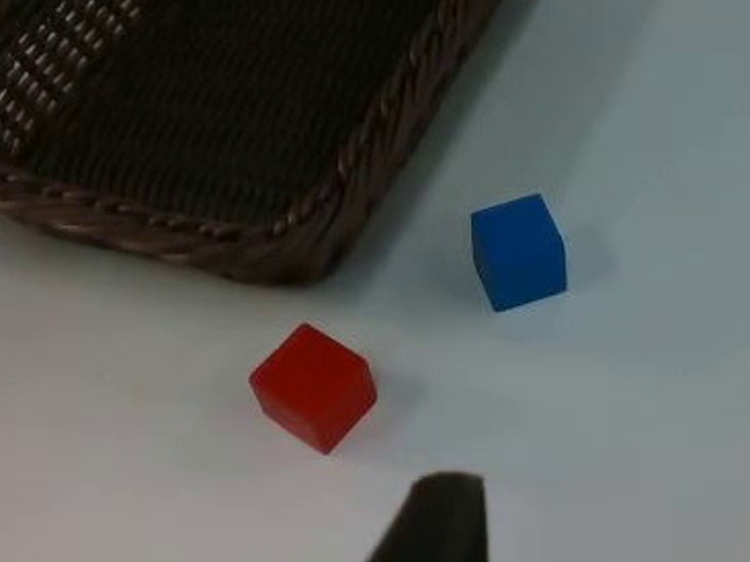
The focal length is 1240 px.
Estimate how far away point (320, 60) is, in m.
0.56
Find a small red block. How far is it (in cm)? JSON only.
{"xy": [316, 388], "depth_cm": 43.0}
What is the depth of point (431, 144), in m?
0.54
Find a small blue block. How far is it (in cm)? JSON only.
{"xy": [521, 265], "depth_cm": 46.4}
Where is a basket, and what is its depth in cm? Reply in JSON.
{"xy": [201, 72], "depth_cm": 55.8}
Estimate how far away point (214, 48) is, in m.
0.57
